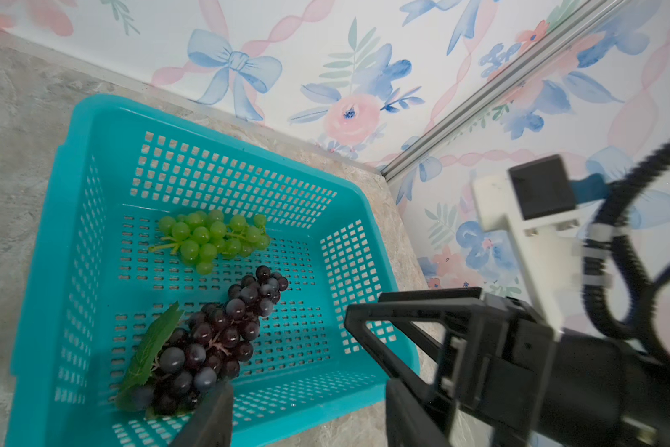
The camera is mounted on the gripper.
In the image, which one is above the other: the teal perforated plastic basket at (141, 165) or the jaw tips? The teal perforated plastic basket at (141, 165).
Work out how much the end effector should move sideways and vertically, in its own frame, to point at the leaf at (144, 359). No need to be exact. 5 in to the left; 4 in down.
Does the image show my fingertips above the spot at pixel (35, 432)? Yes.
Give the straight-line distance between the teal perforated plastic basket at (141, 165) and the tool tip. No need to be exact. 11 in.
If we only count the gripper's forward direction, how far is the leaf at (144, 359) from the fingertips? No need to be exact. 4 in.
